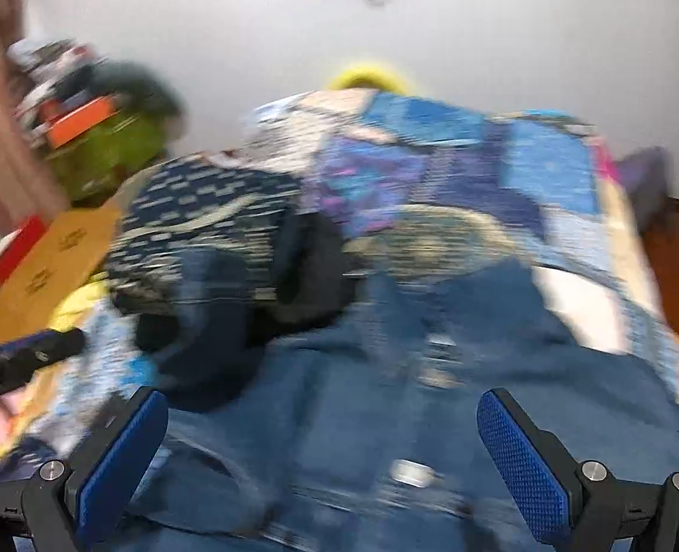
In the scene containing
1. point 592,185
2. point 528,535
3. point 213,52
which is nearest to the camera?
point 528,535

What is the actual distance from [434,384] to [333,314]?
12.0cm

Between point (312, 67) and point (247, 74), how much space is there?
274 mm

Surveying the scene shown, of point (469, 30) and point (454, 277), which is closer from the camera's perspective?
point (454, 277)

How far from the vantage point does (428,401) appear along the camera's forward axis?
0.263 m

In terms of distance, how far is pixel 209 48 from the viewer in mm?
1244

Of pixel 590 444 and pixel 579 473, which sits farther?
pixel 590 444

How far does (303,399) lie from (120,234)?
256mm

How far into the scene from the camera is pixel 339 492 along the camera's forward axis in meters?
0.211

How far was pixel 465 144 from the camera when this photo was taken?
60.5 centimetres

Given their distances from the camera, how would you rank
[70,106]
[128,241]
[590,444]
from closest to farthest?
[590,444] < [128,241] < [70,106]

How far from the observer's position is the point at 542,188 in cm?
55.9

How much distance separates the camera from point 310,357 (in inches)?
13.11

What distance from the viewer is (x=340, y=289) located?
364mm

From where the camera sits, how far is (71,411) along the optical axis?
0.338 meters

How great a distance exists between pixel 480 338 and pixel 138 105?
1628mm

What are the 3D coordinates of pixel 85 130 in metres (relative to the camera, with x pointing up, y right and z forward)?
(0.577, -0.967, 1.090)

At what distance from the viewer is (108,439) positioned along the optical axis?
73 mm

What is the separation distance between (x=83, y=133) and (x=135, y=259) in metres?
1.233

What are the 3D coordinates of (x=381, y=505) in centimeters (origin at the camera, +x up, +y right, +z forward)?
(-13.6, 2.7, 18.7)

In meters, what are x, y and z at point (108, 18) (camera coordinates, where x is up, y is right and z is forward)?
(1.197, -1.022, 1.116)

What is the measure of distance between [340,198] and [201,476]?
1.354 feet

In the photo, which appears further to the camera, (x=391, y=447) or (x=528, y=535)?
(x=391, y=447)
